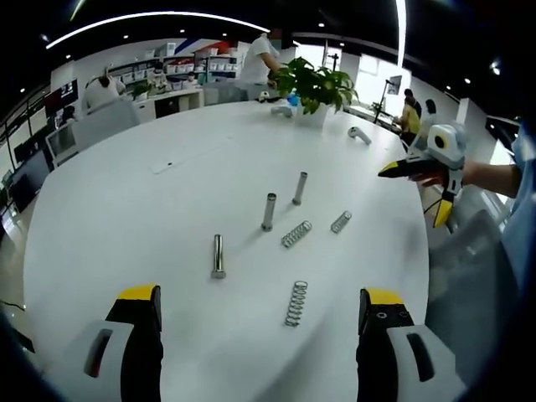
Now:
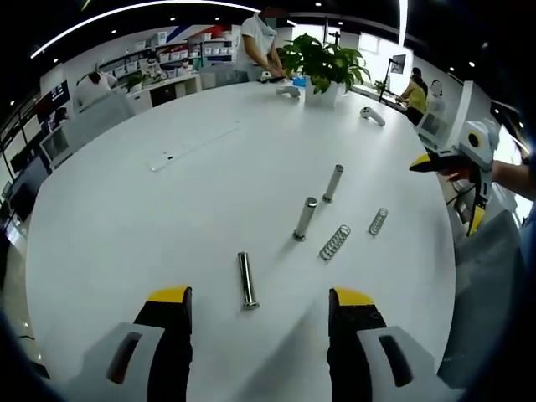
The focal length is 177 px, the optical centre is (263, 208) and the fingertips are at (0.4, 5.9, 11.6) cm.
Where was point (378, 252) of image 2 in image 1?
[340, 247]
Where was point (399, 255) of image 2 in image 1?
[361, 251]
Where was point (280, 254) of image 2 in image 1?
[248, 240]
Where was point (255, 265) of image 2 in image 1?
[226, 246]
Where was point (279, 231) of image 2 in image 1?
[250, 223]
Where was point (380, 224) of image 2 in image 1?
[343, 224]
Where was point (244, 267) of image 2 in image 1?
[218, 245]
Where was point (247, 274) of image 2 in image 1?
[219, 250]
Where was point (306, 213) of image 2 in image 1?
[268, 207]
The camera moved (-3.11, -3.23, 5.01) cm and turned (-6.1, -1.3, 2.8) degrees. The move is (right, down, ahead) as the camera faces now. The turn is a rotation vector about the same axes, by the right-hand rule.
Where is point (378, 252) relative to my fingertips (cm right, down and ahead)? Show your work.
In image 1: (340, 247)
Lens distortion: too large to triangulate
Depth ≈ 19.1 cm
Right of the camera ≈ 15.0 cm
Down from the camera ≈ 5.7 cm
From the fingertips = (right, down, depth) - fingertips = (15.0, 5.7, 19.1) - (0.4, 5.9, 11.6) = (14.6, -0.2, 7.5) cm
Is that point where the fingertips would close? no
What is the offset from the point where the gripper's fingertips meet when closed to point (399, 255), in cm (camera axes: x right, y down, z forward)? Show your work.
In image 1: (361, 251)
Lens distortion: too large to triangulate
Depth ≈ 18.6 cm
Right of the camera ≈ 18.9 cm
Down from the camera ≈ 6.5 cm
From the fingertips = (right, down, depth) - fingertips = (18.9, 6.5, 18.6) - (0.4, 5.9, 11.6) = (18.5, 0.6, 7.0) cm
Is that point where the fingertips would close? no
